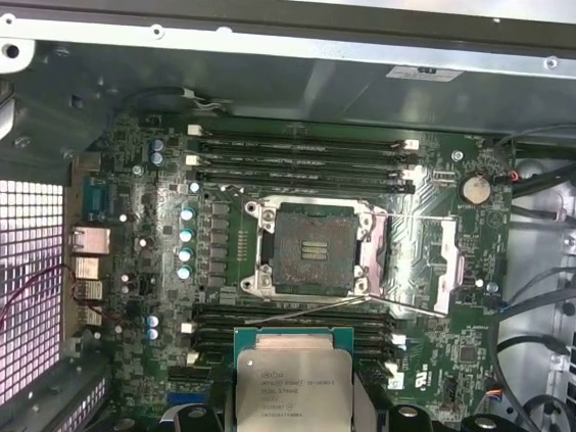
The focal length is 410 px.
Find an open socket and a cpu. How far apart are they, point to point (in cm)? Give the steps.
Open socket: at (312, 246), depth ≈ 29.3 cm
Cpu: at (294, 399), depth ≈ 14.4 cm
Difference in the image plane ≈ 5.2 cm
Depth difference = 29.3 - 14.4 = 14.9 cm
Total distance = √(difference in the image plane² + depth difference²) = √(5.2² + 14.9²) = 15.8 cm
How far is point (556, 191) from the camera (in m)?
0.314
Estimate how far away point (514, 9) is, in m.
0.318
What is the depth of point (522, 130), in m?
0.273
